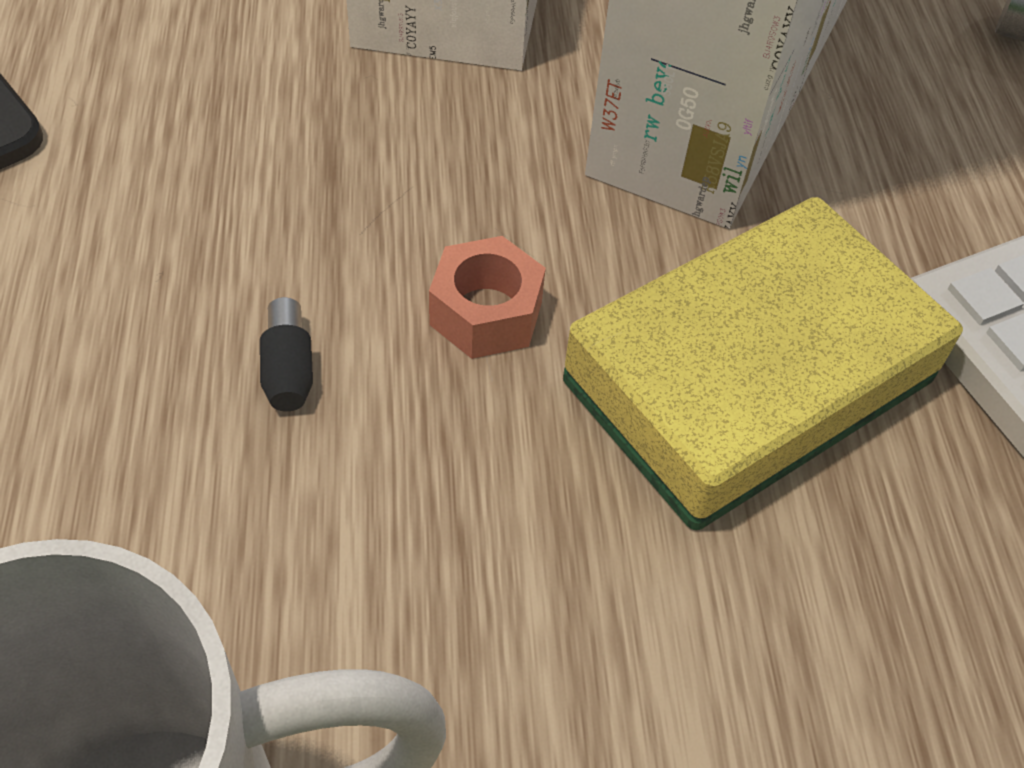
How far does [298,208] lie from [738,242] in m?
0.146

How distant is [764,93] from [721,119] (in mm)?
18

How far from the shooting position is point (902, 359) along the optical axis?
32.9cm

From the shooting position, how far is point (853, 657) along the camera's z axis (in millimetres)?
305

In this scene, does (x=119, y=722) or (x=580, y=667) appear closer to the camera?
(x=119, y=722)

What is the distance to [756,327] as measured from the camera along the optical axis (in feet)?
1.093

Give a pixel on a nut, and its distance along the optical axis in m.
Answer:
(486,273), 0.366 m

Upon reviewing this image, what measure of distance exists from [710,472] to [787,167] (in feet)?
0.506

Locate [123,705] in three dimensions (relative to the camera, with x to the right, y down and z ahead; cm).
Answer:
(-8.9, 7.4, 26.5)

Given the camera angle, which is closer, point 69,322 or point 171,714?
point 171,714

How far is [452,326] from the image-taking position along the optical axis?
35.2 centimetres

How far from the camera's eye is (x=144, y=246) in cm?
37.5

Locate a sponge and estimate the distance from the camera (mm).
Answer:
(755, 358), 326 mm

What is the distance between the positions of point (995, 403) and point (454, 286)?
16.6cm

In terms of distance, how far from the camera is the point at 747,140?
14.19 inches

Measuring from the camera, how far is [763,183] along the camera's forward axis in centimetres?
40.6

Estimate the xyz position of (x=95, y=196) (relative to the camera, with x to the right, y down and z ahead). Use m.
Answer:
(-0.139, -0.063, 0.387)

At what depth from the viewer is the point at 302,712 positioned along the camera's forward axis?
0.204 m

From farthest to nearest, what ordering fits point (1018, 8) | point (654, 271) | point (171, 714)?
point (1018, 8)
point (654, 271)
point (171, 714)
